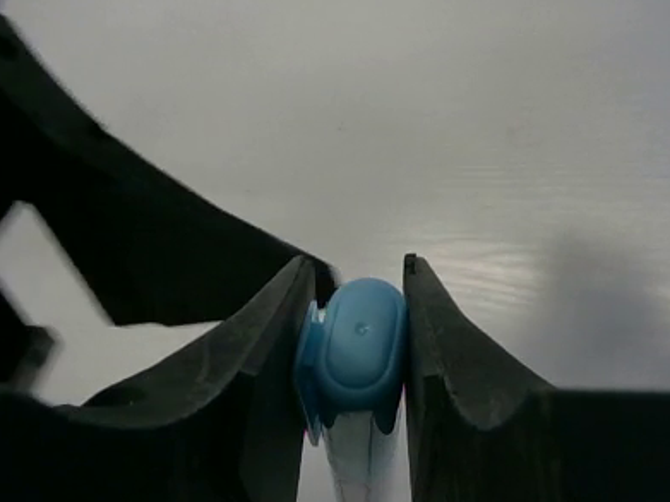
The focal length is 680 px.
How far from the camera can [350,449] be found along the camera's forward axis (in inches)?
4.82

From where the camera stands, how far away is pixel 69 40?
58.1 cm

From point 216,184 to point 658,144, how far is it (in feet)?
0.890

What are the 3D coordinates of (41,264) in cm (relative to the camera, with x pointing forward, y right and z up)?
(55.0, -23.1, -1.0)

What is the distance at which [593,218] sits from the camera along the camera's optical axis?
0.951 feet

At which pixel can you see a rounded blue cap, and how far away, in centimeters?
[355, 355], 10.6 centimeters

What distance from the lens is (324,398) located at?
4.23 inches

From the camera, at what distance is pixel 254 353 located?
94 millimetres

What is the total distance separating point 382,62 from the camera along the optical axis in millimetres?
372

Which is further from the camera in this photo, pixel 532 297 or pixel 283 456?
pixel 532 297

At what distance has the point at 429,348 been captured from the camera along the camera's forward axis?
3.70 inches

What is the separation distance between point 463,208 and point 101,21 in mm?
381

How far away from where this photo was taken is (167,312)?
0.673ft

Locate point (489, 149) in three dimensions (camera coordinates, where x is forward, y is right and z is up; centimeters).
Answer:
(32.6, 7.6, 5.0)

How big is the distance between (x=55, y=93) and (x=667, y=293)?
0.235m

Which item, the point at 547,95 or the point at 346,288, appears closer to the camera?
the point at 346,288

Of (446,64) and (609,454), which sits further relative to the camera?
(446,64)

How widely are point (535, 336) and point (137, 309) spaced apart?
17.7 cm
